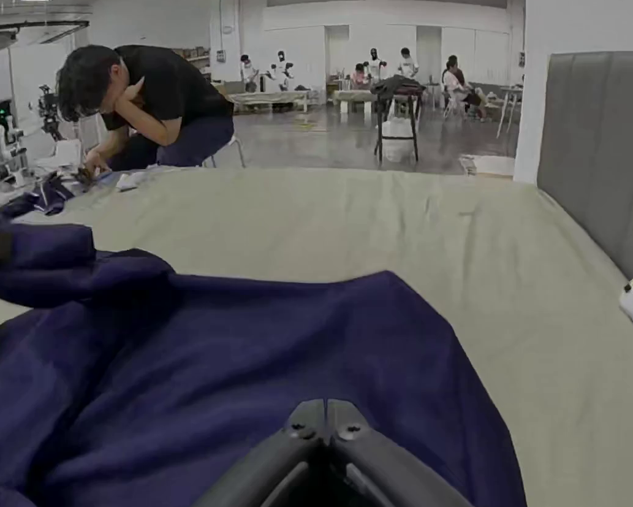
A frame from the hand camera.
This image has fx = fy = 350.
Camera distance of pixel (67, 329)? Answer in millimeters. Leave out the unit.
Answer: 336
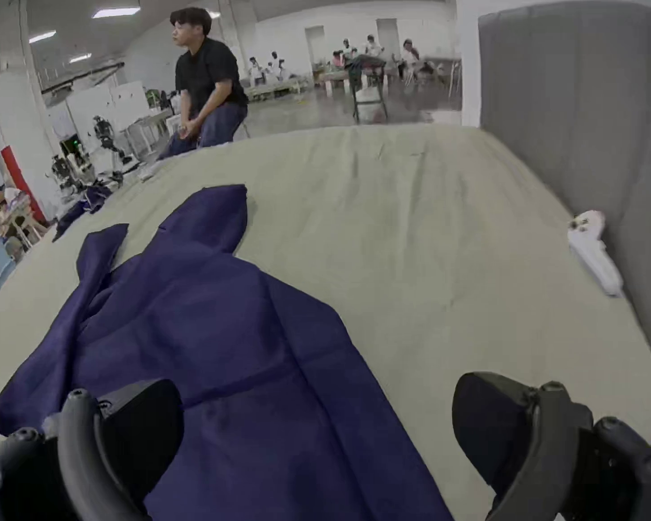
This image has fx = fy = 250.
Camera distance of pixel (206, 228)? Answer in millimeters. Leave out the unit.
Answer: 333
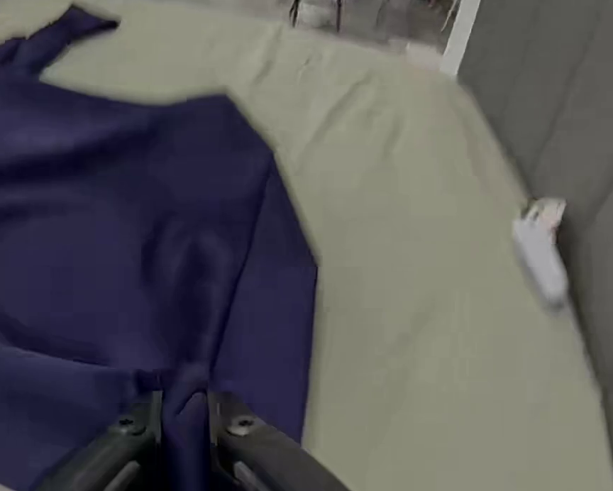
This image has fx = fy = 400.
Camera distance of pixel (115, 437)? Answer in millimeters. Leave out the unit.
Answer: 80
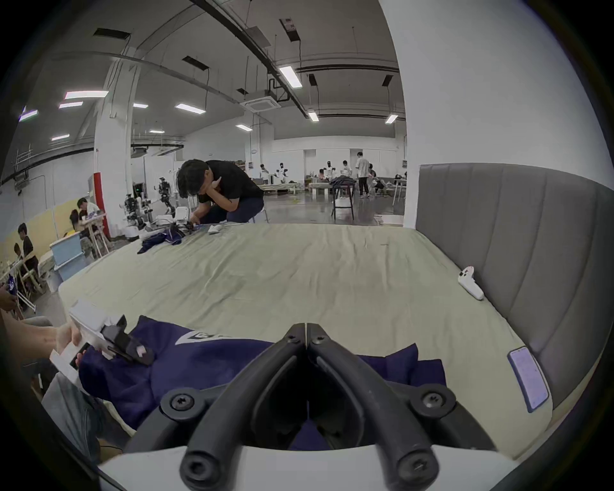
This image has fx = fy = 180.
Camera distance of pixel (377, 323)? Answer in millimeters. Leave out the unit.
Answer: 347
